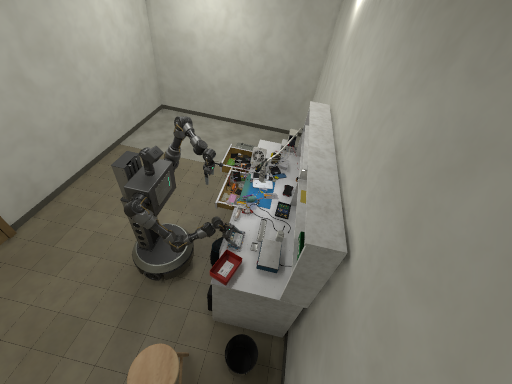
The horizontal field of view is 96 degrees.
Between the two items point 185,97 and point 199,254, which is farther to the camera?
point 185,97

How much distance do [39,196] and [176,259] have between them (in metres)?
1.846

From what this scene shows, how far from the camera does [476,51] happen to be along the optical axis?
0.566m

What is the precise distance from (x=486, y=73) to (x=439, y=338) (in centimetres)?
59.4

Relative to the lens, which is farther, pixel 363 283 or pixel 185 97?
pixel 185 97

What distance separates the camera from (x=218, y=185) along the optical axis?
10.777 feet

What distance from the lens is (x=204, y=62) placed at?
157.87 inches

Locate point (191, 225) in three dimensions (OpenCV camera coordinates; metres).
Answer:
(-0.761, 0.395, 2.732)

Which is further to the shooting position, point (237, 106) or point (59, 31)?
point (237, 106)

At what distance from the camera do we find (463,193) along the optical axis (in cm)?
51.3

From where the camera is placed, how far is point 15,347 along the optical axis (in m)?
1.736

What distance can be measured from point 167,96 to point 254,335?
172.78 inches

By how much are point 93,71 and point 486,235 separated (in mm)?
3879

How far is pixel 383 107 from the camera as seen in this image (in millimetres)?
1038

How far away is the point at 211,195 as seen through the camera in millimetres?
3126

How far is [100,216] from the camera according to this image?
266.6 centimetres

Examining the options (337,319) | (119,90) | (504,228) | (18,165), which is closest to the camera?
(504,228)

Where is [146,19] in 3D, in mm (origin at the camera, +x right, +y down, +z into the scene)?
(-1748, -2754, 3697)

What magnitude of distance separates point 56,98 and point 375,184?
3.273m

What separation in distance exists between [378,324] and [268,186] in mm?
1591

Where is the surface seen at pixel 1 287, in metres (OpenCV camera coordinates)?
(-2.214, 0.831, 2.014)

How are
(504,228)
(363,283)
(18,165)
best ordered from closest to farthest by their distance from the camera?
(504,228) → (363,283) → (18,165)

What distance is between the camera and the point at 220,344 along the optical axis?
191.0 cm
